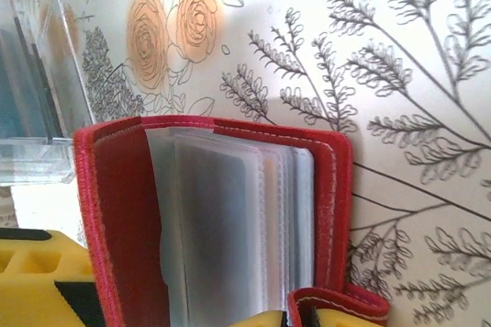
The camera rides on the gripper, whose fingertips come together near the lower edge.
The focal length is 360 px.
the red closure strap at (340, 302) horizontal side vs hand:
Right.
